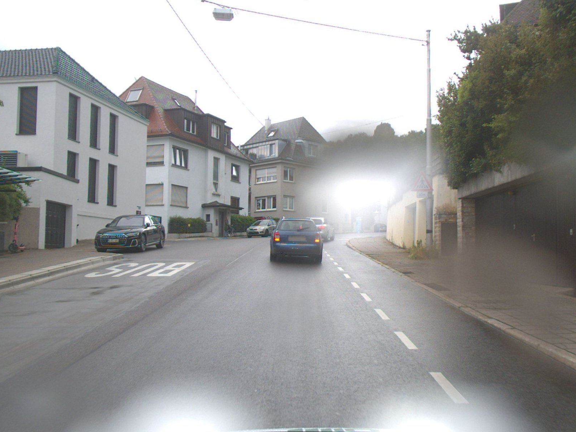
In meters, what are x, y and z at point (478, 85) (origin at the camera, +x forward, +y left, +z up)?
(14.67, -4.87, 3.17)

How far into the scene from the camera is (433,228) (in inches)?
869

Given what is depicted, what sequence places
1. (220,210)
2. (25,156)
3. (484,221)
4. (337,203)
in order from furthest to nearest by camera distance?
(337,203) > (220,210) > (25,156) > (484,221)

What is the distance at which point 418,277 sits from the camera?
15.0m

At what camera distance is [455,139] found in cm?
1622

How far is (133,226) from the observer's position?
2492 centimetres

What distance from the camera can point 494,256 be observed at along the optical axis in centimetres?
1679

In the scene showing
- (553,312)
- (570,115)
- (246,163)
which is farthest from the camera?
(246,163)

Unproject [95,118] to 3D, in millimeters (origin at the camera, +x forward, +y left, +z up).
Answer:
(33016, 10818, 5256)

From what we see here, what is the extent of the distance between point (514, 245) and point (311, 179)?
5192cm

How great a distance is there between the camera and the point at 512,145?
43.4 ft

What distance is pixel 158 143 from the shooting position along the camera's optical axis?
153ft

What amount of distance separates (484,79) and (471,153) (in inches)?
109

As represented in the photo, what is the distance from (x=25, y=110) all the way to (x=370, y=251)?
18.4 m

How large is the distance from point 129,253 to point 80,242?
291 inches

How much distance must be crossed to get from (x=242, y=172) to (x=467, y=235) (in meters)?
40.4

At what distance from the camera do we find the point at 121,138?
35.5 m

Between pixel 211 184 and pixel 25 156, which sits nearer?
pixel 25 156

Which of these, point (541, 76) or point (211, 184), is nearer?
point (541, 76)

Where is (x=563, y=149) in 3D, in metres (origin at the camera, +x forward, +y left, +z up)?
(11.55, -5.54, 1.27)

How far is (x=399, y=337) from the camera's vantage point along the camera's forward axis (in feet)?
24.4

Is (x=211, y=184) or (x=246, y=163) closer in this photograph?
(x=211, y=184)

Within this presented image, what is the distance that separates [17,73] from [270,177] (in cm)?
4103
